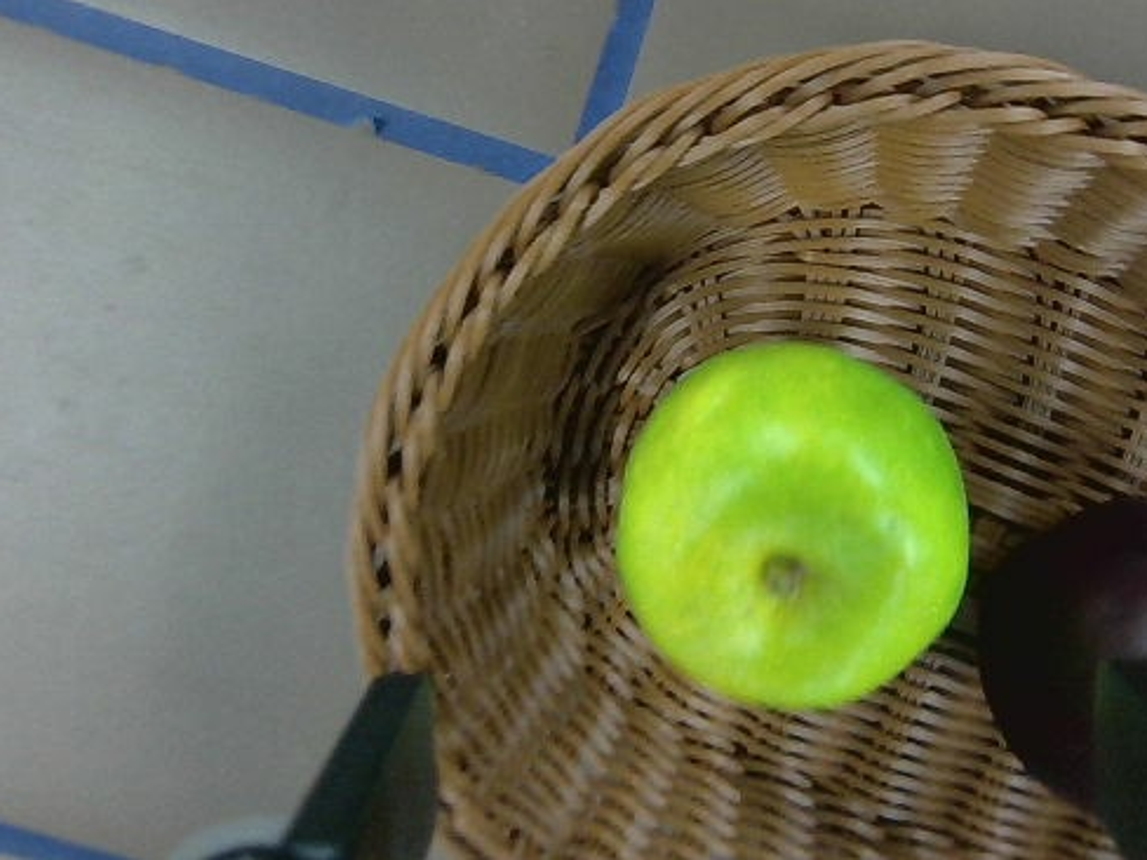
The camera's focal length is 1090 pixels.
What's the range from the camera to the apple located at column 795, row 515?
0.228 m

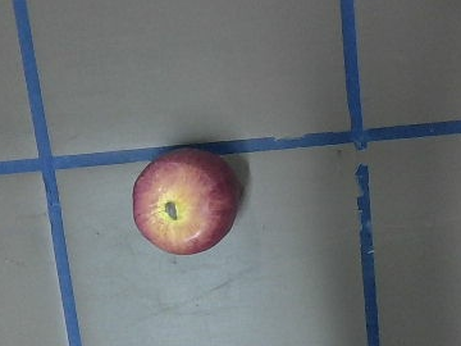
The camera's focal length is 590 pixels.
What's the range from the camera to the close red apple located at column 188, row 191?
0.400 m

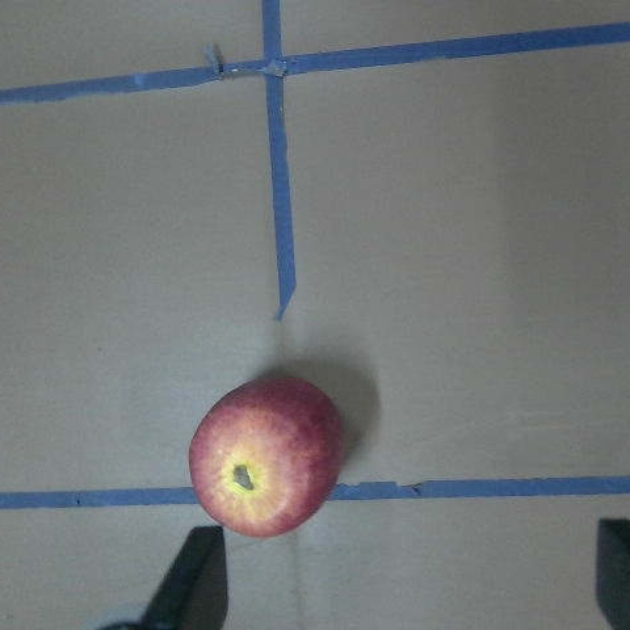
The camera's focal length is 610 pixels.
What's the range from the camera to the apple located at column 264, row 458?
0.290 m

